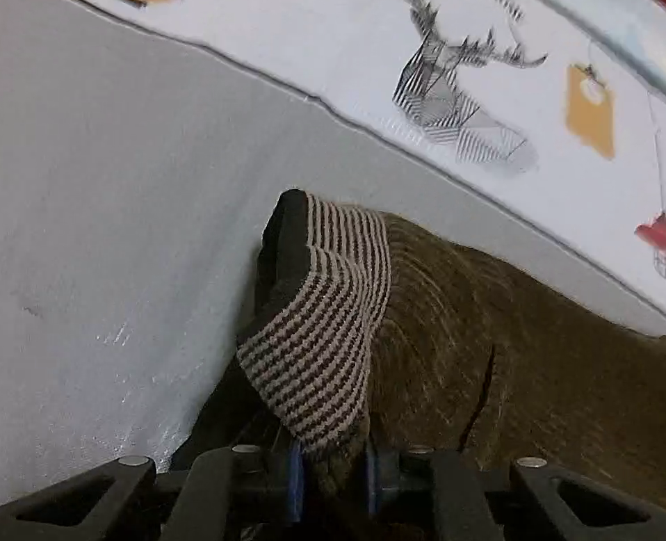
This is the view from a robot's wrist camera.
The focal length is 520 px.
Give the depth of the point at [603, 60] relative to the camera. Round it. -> 50 centimeters
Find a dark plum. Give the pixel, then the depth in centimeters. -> no dark plum visible
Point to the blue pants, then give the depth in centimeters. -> not visible
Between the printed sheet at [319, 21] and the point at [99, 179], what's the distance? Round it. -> 21 centimeters
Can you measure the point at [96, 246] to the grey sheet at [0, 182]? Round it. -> 8 centimeters
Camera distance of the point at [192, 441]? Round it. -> 22 centimeters
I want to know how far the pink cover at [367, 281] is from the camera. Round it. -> pink cover not visible
